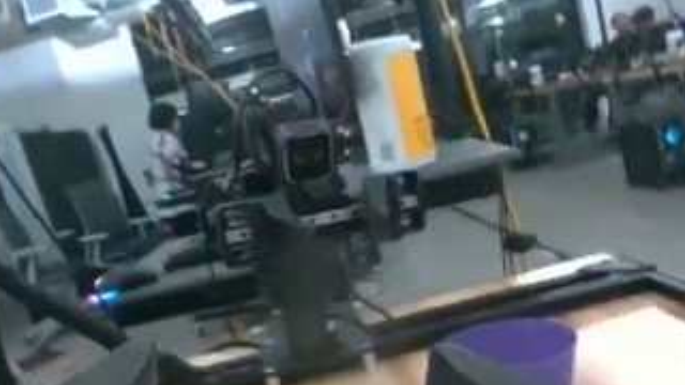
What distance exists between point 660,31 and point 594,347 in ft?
16.817

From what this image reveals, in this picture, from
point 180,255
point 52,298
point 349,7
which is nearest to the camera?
point 52,298

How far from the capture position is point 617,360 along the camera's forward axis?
647 millimetres

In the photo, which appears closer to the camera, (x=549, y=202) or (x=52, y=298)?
(x=52, y=298)

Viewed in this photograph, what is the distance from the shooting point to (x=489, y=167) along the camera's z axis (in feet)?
3.915

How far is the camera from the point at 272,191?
68.2 centimetres

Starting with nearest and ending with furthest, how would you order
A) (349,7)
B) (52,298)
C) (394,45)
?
(52,298), (394,45), (349,7)

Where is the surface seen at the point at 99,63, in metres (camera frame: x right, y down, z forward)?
(-1.609, -0.857, 4.496)

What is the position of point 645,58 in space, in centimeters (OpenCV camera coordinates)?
(204.8, -90.2, 521.4)

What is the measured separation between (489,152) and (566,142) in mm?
4625

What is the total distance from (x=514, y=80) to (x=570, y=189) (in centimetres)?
93.4

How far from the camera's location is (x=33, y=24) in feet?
14.426

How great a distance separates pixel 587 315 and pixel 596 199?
4975 millimetres

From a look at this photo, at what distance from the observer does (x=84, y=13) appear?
4.460 m

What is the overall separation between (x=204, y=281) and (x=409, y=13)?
2.276 ft

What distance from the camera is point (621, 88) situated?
528.6cm

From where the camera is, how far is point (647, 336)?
2.236 ft

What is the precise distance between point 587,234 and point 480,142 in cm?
358.4

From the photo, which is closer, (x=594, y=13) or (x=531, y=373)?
(x=531, y=373)

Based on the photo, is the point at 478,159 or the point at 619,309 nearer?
the point at 619,309

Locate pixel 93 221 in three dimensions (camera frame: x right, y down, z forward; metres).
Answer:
(-1.466, 0.167, 3.929)

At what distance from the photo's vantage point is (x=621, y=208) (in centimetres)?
512.5

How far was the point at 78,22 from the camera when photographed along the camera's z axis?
14.603 ft
